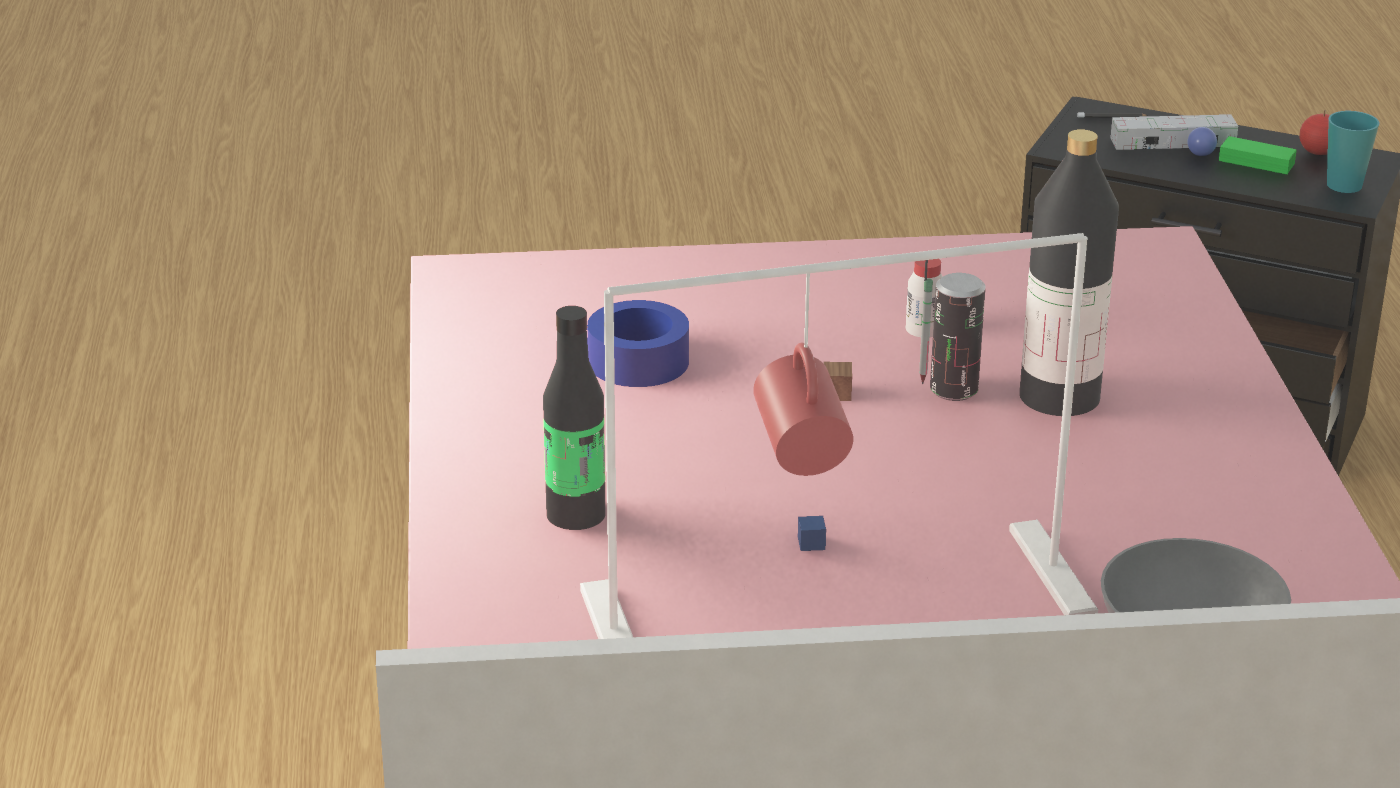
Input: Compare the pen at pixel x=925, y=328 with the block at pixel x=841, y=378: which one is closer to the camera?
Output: pen
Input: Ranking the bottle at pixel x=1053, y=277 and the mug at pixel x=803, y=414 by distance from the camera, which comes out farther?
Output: bottle
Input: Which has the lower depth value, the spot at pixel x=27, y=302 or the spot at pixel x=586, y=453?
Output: spot at pixel x=586, y=453
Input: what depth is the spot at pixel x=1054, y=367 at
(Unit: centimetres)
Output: 271
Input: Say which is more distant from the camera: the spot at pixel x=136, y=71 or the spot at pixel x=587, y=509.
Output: spot at pixel x=136, y=71
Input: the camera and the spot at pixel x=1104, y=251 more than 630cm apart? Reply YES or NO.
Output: NO
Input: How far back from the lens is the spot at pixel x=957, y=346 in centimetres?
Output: 272
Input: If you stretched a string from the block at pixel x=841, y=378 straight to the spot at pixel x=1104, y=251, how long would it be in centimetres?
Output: 32
